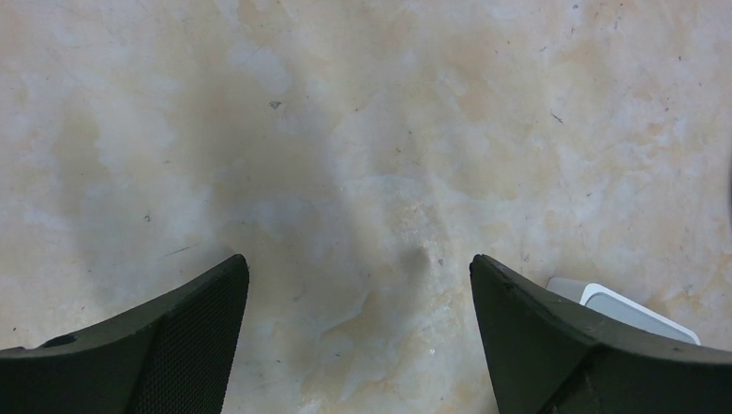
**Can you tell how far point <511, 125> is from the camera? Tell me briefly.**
The z-distance from the camera to point <511, 125> is 7.3 in.

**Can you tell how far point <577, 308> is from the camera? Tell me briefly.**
The z-distance from the camera to point <577, 308> is 3.8 in.

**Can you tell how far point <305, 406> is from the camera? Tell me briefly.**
The z-distance from the camera to point <305, 406> is 6.2 in.

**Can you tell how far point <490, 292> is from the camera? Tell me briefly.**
The z-distance from the camera to point <490, 292> is 5.0 in.

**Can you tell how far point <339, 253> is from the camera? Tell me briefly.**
The z-distance from the camera to point <339, 253> is 6.4 in.

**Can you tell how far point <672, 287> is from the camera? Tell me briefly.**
The z-distance from the camera to point <672, 287> is 8.0 in.

